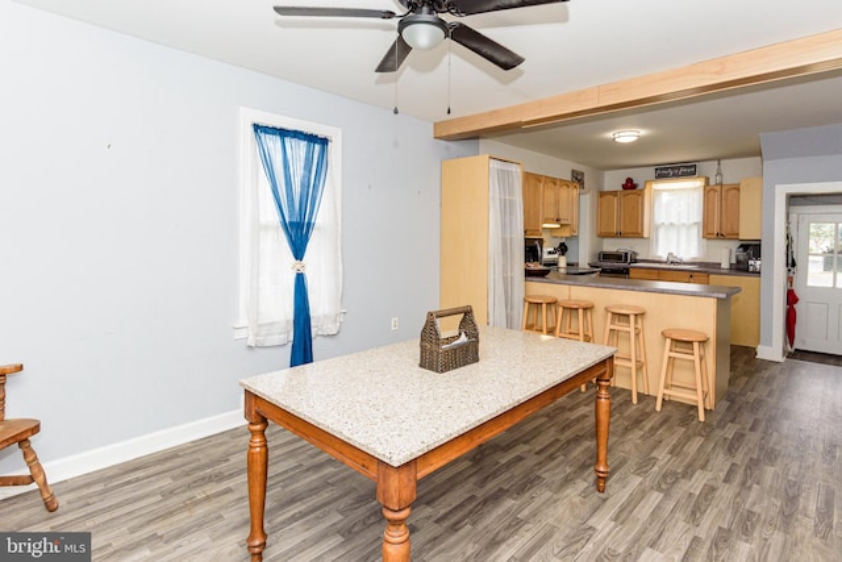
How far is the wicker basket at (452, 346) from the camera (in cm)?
201.0
